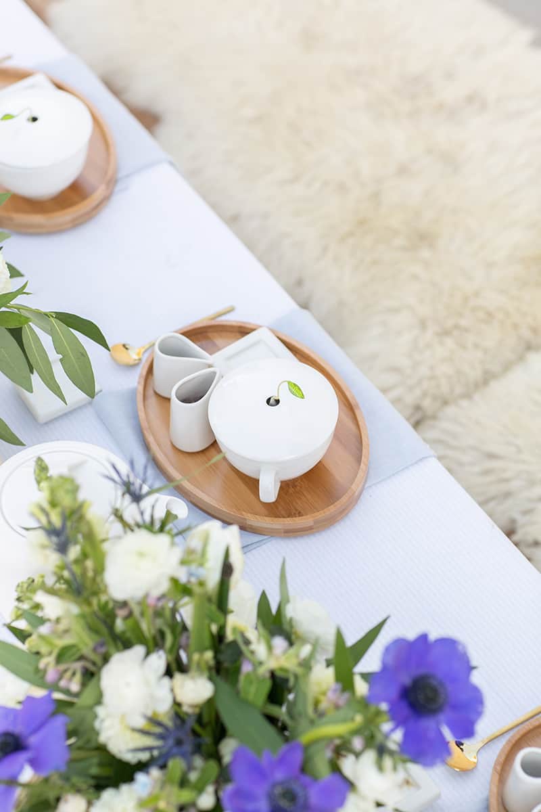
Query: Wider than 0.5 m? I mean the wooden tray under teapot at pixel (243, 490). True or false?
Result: False.
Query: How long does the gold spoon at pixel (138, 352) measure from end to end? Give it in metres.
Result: ~0.156 m.
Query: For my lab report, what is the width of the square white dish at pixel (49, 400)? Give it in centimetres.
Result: ~9.1 cm.
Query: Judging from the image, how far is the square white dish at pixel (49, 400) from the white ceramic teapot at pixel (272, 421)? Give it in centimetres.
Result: ~27.7 cm.
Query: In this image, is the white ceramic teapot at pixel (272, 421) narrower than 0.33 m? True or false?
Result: True.
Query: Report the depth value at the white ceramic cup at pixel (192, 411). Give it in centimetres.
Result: ~137.0 cm.
